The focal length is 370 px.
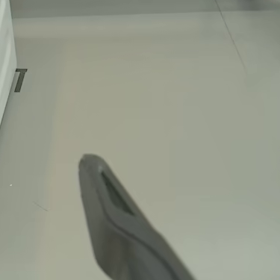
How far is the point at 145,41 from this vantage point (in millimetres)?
859

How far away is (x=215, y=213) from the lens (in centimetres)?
57.6

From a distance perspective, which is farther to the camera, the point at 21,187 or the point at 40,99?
the point at 40,99

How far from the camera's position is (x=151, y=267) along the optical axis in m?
0.078

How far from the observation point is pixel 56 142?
624mm

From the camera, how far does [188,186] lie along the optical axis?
1.973 feet

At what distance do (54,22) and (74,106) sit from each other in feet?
1.037

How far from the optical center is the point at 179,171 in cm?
61.9

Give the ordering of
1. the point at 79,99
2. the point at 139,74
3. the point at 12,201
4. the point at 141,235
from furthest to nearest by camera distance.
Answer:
the point at 139,74 → the point at 79,99 → the point at 12,201 → the point at 141,235

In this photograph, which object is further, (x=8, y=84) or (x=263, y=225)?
(x=8, y=84)

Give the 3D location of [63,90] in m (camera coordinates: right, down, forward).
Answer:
(-0.143, -0.099, 0.719)

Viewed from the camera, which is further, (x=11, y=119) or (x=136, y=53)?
(x=136, y=53)

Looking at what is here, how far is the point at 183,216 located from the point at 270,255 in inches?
4.31

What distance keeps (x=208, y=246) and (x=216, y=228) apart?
32 mm

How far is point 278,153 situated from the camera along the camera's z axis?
2.206 feet

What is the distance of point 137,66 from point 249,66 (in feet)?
0.697

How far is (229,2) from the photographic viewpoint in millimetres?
1000

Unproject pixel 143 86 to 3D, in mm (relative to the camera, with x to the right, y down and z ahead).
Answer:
(7, -105, 750)

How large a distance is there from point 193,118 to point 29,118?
0.941 feet

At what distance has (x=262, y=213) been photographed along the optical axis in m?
0.590

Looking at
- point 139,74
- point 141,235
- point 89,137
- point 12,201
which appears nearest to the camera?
point 141,235

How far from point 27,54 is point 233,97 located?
1.373 ft

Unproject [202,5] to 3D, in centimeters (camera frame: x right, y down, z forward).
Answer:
(14.8, -33.2, 98.3)
